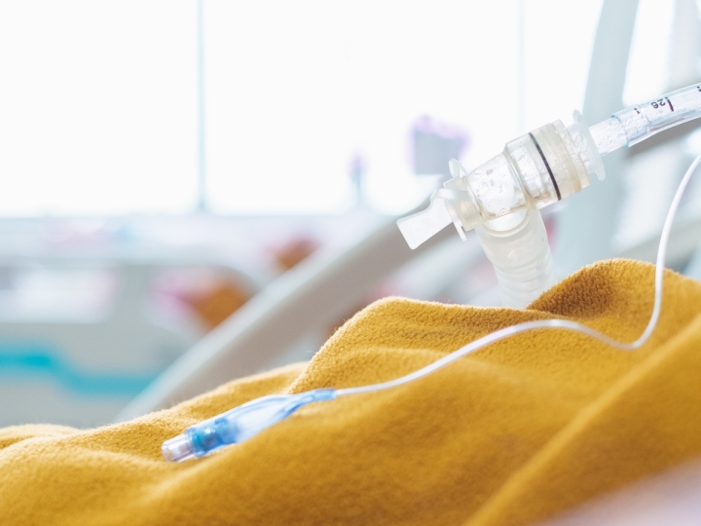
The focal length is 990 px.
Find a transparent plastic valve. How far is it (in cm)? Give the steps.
Pixel: (510, 182)
Opposite edges: (401, 231), (594, 143)
Span in the image = √((594 - 401)² + (231 - 143)²) = 212 px
Physical span ≈ 7.1 cm
Distance = focal length · physical span / span in the image = 990 · 7.1 / 212 = 33.2 cm
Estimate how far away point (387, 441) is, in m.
0.275
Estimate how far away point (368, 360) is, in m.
0.304
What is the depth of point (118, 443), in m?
0.319
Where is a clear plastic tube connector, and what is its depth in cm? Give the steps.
Pixel: (239, 424)
Opposite edges: (163, 455), (332, 389)
Span in the image = √((332 - 163)² + (455 - 389)²) = 181 px
Physical span ≈ 5.3 cm
Distance = focal length · physical span / span in the image = 990 · 5.3 / 181 = 29.0 cm
